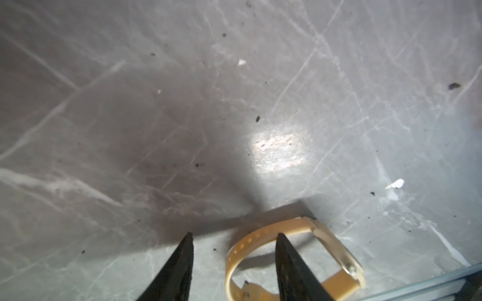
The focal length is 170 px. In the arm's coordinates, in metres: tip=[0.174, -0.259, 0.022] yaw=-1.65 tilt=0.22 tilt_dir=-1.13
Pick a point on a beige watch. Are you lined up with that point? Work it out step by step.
Beige watch: at (303, 224)
Where the gripper would land: (233, 229)
Gap right in the image ≈ 0.043 m
Gap up in the image ≈ 0.003 m
Image right, in the arm's axes = (cos(yaw), sin(yaw)) = (cos(-1.65), sin(-1.65)) = (-0.079, -0.997)
Image up, in the arm's axes = (-sin(yaw), cos(yaw)) = (0.997, -0.079)
Move = gap right * image right + gap up * image up = 0.043 * (-0.079, -0.997) + 0.003 * (0.997, -0.079) = (0.000, -0.043) m
Goal = tip + move = (0.174, -0.259) + (0.000, -0.043) = (0.174, -0.302) m
Distance to move = sqrt(0.000^2 + (-0.043)^2) = 0.043 m
Lined up (within 0.02 m)? 0.043 >= 0.02, so no
